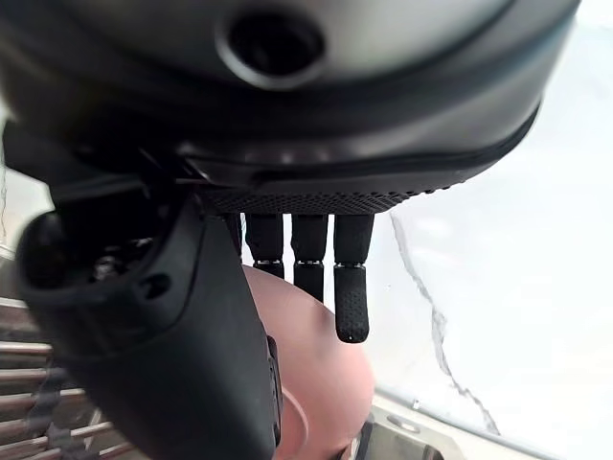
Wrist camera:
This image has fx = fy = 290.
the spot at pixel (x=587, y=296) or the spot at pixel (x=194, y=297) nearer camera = spot at pixel (x=194, y=297)
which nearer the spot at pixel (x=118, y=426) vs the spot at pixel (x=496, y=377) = spot at pixel (x=118, y=426)
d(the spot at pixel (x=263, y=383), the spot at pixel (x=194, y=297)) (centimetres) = 4.0
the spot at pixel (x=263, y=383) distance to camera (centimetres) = 8.5
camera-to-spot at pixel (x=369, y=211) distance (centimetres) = 10.6
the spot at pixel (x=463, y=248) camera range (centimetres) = 39.3
